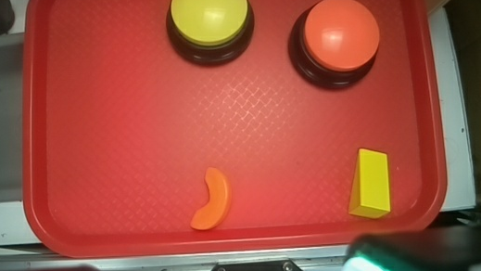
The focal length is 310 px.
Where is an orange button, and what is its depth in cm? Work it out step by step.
Position in the image: (341, 31)
Opposite edges: (304, 34), (379, 34)
Size in the image = 379 - 304 = 75 px
Actual size ≈ 6.9 cm
Distance = focal length * actual size / size in the image = 310 * 6.9 / 75 = 28.5 cm
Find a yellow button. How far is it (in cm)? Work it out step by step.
Position in the image: (209, 3)
Opposite edges: (170, 9), (246, 9)
Size in the image = 246 - 170 = 76 px
Actual size ≈ 6.9 cm
Distance = focal length * actual size / size in the image = 310 * 6.9 / 76 = 28.1 cm
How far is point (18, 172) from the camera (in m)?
0.29
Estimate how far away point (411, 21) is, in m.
0.30
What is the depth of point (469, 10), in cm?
30.1
